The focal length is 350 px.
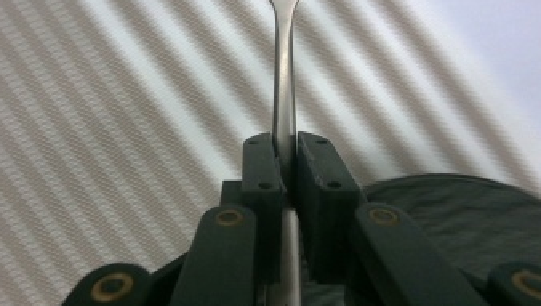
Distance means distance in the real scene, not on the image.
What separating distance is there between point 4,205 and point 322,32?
0.596 feet

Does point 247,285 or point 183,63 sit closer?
point 247,285

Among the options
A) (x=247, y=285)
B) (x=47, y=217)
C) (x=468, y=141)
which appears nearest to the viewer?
(x=247, y=285)

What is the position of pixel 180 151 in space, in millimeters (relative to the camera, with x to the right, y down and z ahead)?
(-45, -1, 173)

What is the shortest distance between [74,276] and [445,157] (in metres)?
0.198

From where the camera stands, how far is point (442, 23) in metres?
0.192

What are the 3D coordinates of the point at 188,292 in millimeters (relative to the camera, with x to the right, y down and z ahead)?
(-12, 20, 51)

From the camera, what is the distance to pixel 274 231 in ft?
0.248

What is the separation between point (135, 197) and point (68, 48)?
0.083 meters

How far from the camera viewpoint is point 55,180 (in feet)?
0.545

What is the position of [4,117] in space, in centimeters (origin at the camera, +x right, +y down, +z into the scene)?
(-13.2, -1.7, 16.4)

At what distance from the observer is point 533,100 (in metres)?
0.195

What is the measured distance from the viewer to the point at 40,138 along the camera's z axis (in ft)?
0.544

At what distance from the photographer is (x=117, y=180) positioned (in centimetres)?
16.9

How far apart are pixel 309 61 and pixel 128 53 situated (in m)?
0.093

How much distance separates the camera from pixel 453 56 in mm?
191

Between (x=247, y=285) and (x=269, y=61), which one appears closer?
(x=247, y=285)

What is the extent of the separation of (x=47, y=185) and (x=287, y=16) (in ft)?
0.473

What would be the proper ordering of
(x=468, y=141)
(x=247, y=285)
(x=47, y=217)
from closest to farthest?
(x=247, y=285), (x=47, y=217), (x=468, y=141)

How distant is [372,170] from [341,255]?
112 millimetres

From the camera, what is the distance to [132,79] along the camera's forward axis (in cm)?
17.2

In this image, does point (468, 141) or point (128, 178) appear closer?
point (128, 178)

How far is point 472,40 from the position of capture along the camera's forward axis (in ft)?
0.633
